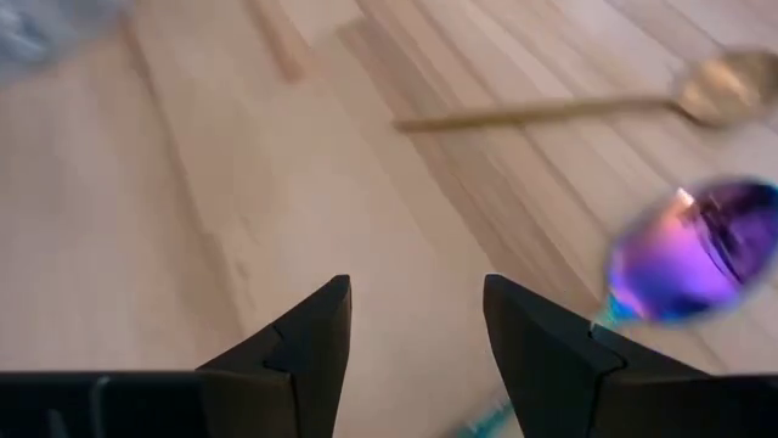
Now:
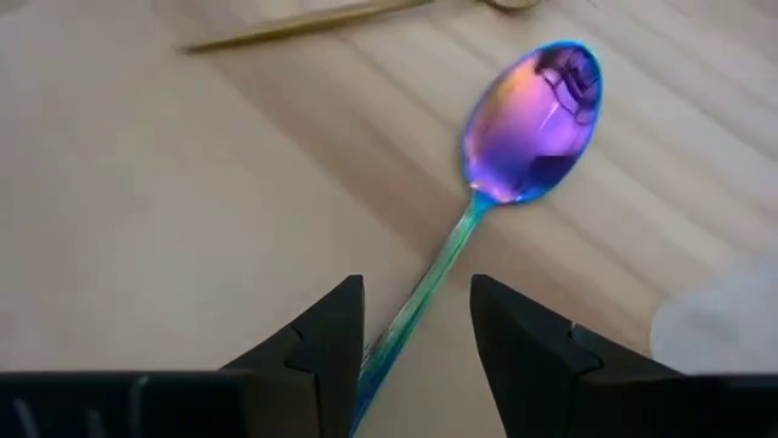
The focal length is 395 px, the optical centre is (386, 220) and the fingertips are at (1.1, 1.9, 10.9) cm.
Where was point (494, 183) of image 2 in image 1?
[635, 297]
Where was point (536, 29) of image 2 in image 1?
[733, 147]
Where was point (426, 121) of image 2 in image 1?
[582, 221]
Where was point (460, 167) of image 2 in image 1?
[604, 269]
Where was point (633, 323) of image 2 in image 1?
out of view
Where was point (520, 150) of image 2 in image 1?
[664, 281]
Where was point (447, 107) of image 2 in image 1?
[608, 213]
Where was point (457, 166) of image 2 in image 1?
[602, 267]
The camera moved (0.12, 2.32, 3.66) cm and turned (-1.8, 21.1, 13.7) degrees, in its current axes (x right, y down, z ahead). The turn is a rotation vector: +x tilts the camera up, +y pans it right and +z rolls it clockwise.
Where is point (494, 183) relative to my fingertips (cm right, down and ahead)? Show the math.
Match in image 1: (635, 297)
Lens distortion: small
Corrected for the turn = (635, 297) rotated by (1.8, -21.1, -13.7) degrees = (472, 238)
Shift in y = 238 − 183 = 55 px
Pixels from centre = 238 − 220 = 18 px
Depth = (focal length × move down − pixels from centre × move ahead) ÷ shift = (395 × 2.32 − 18 × 3.66) ÷ 55 = (916.4 − 65.88) ÷ 55 = 850.52 ÷ 55 = 15.5 cm
Right of the camera = (x − centre x) × depth ÷ focal length = (494 − 386) × 15.5 ÷ 395 = 4.2 cm
Down from the camera = (y − centre y) × depth ÷ focal length = (183 − 220) × 15.5 ÷ 395 = -1.5 cm
From the fingertips = (right, down, depth) − fingertips = (4.2, -1.5, 15.5) − (1.1, 1.9, 10.9) = (3.1, -3.4, 4.6) cm
Would closing now pinch that exact spot? no
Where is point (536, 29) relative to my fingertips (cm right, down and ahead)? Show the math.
Match in image 1: (733, 147)
Lens distortion: small
Corrected for the turn = (733, 147) rotated by (1.8, -21.1, -13.7) degrees = (512, 100)
Shift in y = 100 − 29 = 71 px
Pixels from centre = 100 − 220 = -120 px
Depth = (focal length × move down − pixels from centre × move ahead) ÷ shift = (395 × 2.32 − (-120) × 3.66) ÷ 71 = (916.4 − (-439.2)) ÷ 71 = 1355.6 ÷ 71 = 19.1 cm
Right of the camera ≈ 7.4 cm
Down from the camera ≈ -9.4 cm
From the fingertips = (right, down, depth) − fingertips = (7.4, -9.4, 19.1) − (1.1, 1.9, 10.9) = (6.3, -11.3, 8.2) cm
Would closing now pinch that exact spot? no
